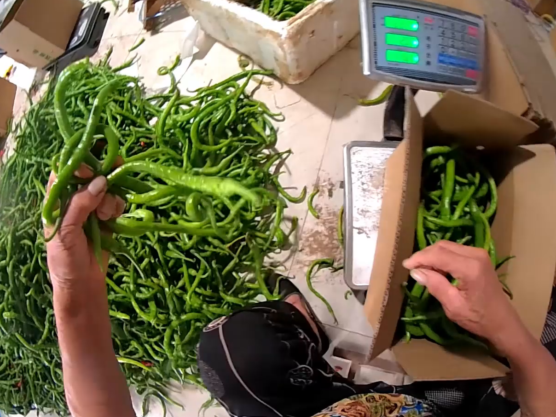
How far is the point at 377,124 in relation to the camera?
712 millimetres

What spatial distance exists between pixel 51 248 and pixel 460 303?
15.14 inches

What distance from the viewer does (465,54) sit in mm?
352

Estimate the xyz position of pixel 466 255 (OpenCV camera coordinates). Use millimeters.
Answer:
(182, 40, 223)

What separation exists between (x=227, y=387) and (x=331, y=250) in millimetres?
484

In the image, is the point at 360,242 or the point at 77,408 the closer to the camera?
the point at 77,408

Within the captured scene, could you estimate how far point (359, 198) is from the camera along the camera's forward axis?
603mm

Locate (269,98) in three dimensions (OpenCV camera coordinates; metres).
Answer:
(-0.020, -0.309, 0.749)

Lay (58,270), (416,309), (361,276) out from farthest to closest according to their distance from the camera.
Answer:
(361,276), (416,309), (58,270)

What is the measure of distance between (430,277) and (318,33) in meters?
0.591

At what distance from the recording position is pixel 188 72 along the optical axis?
79.5 cm

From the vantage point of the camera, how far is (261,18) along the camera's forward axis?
0.516 m

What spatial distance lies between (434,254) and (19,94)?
1800 millimetres

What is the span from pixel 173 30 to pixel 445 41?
861 millimetres

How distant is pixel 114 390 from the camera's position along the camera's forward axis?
0.757ft

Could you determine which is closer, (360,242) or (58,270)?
(58,270)

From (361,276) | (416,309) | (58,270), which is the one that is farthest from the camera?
(361,276)

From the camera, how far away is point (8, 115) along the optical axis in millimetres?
875

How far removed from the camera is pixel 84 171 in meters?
0.208

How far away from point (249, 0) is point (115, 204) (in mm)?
878

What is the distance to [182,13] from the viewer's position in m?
0.874

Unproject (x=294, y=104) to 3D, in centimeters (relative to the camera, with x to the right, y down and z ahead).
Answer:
(4.8, -28.4, 74.0)
